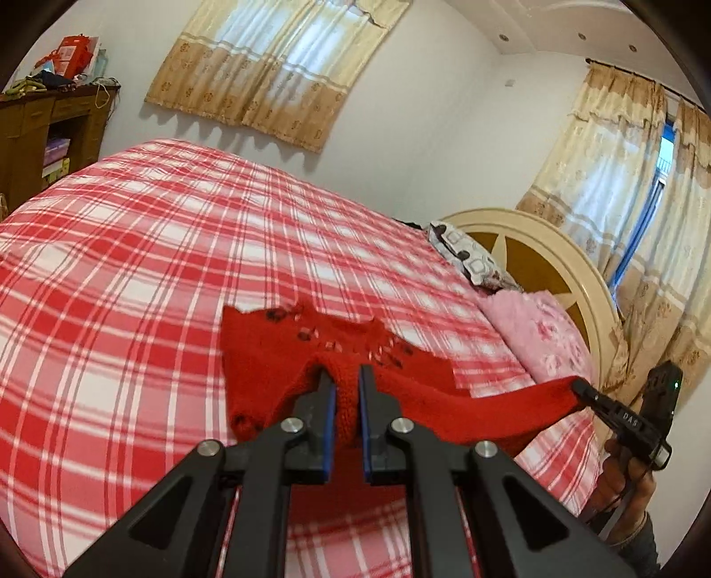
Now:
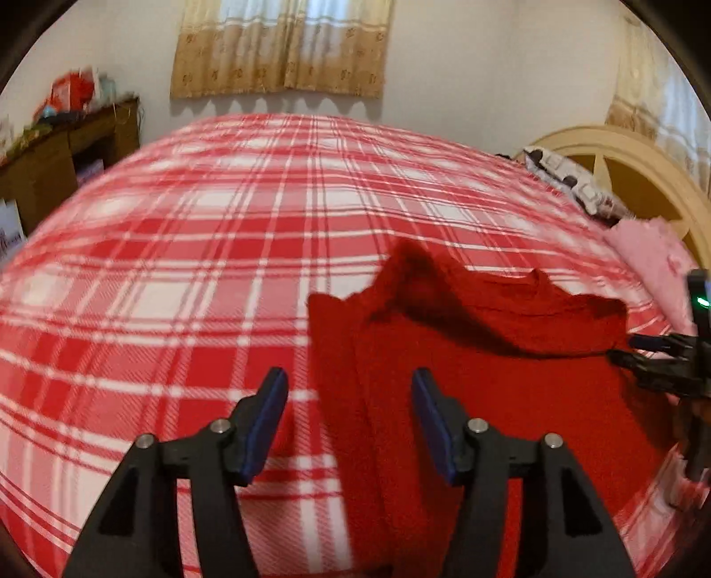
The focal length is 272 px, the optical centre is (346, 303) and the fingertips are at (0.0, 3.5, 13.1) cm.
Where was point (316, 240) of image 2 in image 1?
[231, 278]
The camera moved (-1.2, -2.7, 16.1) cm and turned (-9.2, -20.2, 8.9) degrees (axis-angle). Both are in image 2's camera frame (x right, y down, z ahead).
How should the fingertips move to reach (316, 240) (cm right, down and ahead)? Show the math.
In image 1: (231, 278)
Lens distortion: too large to triangulate
Estimated depth: about 23.4 cm
Right of the camera = (x - centre x) * depth / focal length = (316 - 346) * 23.4 / 272 = -2.6 cm
Down from the camera = (y - centre y) * depth / focal length = (240 - 303) * 23.4 / 272 = -5.4 cm
From the fingertips = (right, down, depth) - fingertips = (-2.6, -5.4, 23.4) - (0.0, 3.5, 13.1) = (-2.6, -8.9, 10.3) cm
Between the fingers? no
